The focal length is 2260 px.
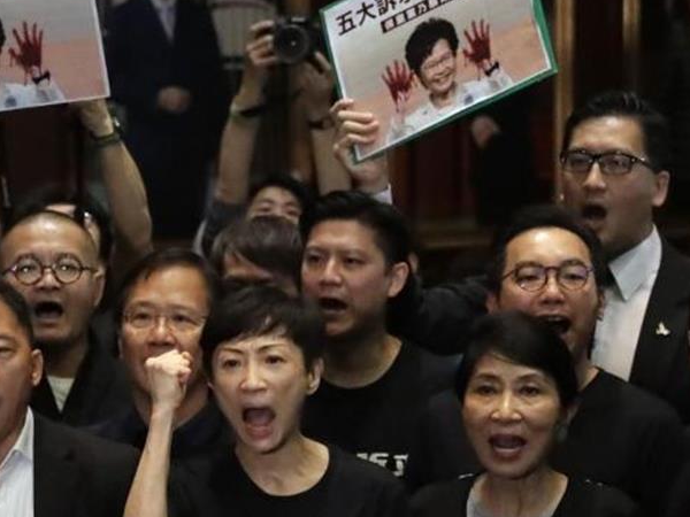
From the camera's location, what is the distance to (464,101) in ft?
13.9

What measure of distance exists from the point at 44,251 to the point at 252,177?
239cm

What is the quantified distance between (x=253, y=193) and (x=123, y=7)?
1.72m

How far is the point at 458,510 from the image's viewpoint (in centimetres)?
346

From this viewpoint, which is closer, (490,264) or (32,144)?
(490,264)

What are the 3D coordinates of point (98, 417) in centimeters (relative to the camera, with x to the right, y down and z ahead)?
(-46, 29, 417)

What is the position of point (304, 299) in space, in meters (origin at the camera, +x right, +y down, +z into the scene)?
(-0.07, 0.07, 3.69)

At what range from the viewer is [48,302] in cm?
422

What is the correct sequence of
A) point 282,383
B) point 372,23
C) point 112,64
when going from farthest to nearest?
point 112,64
point 372,23
point 282,383

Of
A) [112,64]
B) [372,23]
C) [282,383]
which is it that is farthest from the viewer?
[112,64]

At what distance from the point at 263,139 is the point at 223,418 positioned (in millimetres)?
2776

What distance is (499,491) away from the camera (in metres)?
3.47

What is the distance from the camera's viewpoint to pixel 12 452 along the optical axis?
3.67m

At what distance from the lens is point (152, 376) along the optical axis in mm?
3669

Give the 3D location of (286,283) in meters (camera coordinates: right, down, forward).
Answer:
(-0.11, 0.05, 4.27)

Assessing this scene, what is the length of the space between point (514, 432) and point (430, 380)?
0.59 m

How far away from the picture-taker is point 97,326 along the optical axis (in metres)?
4.58

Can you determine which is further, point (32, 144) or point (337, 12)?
point (32, 144)

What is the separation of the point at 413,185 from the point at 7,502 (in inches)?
135

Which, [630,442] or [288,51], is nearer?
[630,442]

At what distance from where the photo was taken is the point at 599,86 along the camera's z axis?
6.88m

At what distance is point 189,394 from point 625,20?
10.7 feet

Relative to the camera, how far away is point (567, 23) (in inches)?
266
